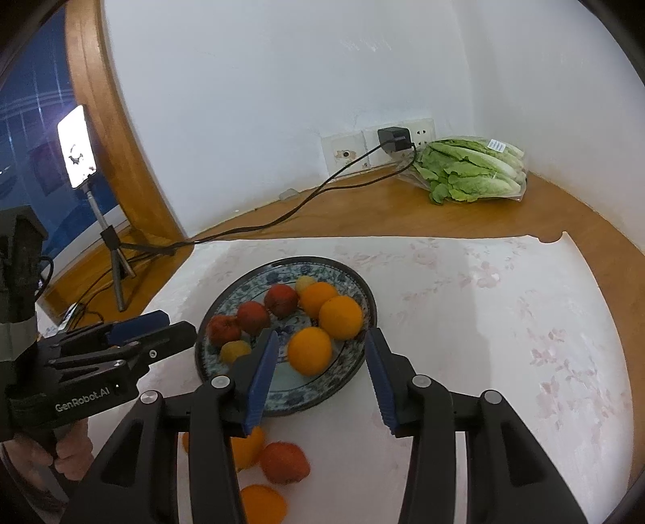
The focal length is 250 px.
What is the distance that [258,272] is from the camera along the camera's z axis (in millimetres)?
279

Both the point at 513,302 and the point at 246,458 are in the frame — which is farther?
the point at 513,302

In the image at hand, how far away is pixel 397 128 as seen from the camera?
410mm

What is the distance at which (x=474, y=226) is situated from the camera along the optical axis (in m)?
0.285

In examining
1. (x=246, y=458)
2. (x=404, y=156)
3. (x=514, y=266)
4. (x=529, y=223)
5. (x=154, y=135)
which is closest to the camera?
(x=246, y=458)

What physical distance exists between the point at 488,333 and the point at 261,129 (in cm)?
46.0

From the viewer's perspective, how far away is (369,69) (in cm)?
36.5

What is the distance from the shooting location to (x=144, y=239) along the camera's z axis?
42.1 centimetres

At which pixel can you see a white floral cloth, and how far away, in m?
(503, 322), 0.171 m

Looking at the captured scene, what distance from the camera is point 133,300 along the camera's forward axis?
354 mm

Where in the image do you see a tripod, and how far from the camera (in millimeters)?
(110, 237), 337 millimeters

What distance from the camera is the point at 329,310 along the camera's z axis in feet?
0.625

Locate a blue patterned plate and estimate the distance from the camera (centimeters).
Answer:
[355,282], 23.3 centimeters

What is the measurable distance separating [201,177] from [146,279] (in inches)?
8.79

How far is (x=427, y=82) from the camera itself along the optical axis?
1.294ft

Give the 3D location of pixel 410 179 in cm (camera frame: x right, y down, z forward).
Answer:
(14.3, -15.0, 37.2)

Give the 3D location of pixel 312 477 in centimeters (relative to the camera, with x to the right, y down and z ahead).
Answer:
(-0.8, 14.0, 12.6)

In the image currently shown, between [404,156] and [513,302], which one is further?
[404,156]

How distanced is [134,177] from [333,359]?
46.6cm

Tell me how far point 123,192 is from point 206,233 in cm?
20.4

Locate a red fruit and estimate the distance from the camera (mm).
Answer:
(284,463), 118 mm
